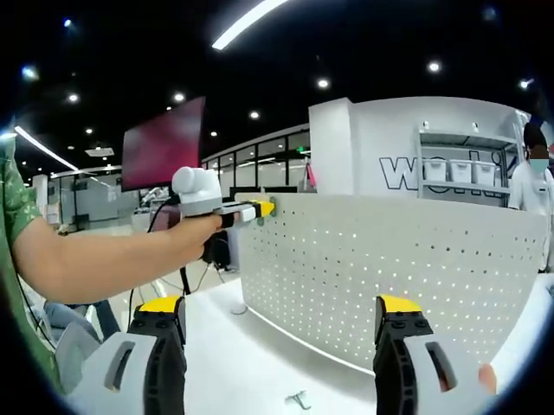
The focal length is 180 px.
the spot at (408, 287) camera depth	212 mm
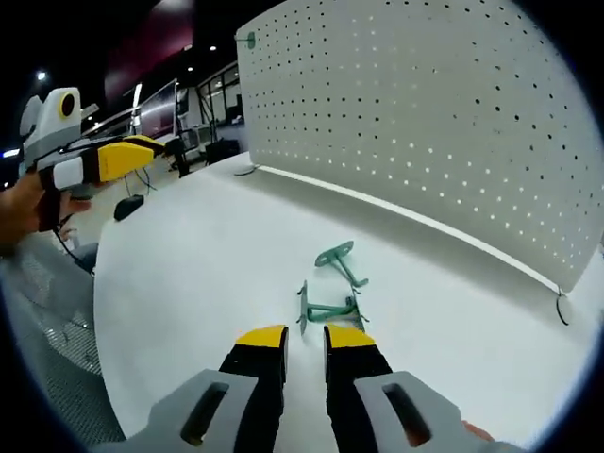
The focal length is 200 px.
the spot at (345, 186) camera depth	311 mm
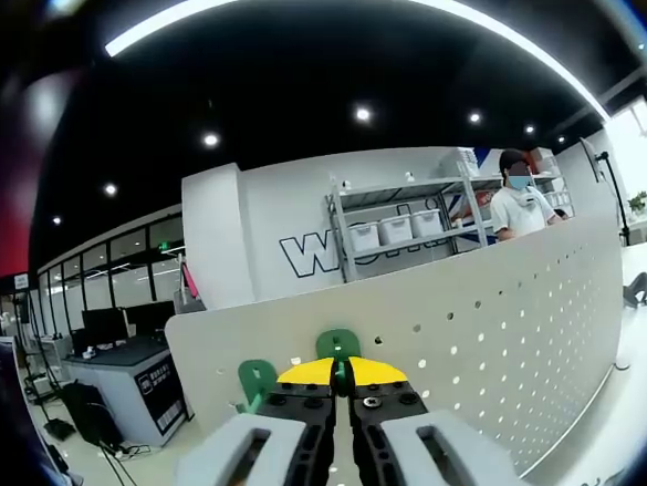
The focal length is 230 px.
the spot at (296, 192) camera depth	2714 mm
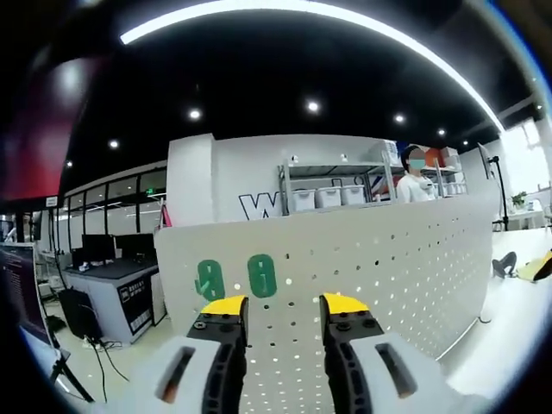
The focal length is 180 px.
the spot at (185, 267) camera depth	163 mm
